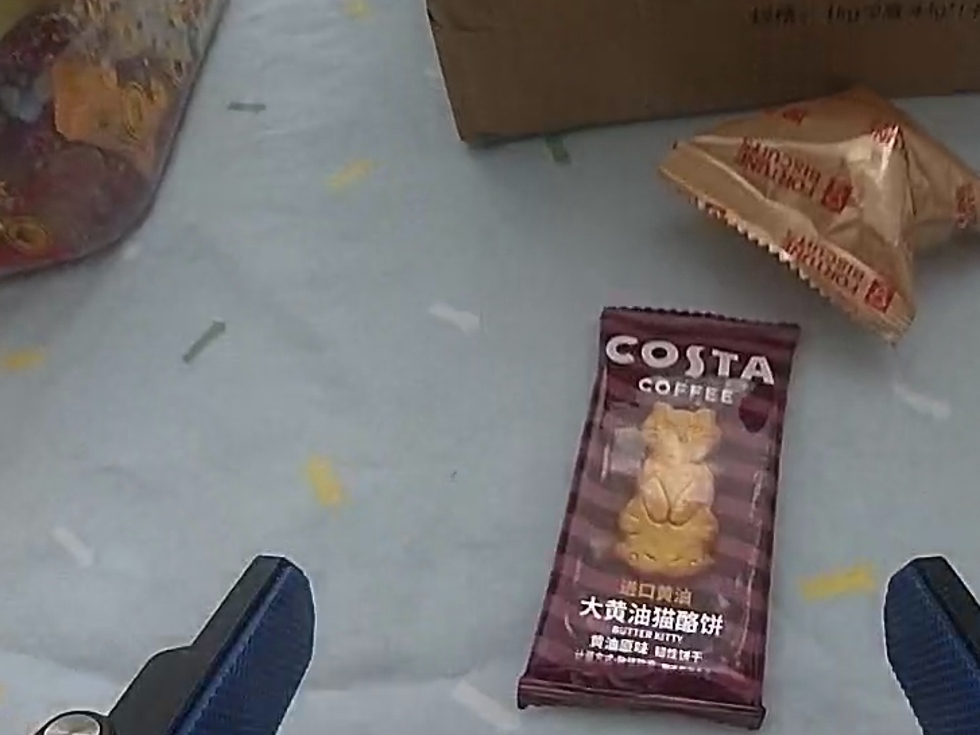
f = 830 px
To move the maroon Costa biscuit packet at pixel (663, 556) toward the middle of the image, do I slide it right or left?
left
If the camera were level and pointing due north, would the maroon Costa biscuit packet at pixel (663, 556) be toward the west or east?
east
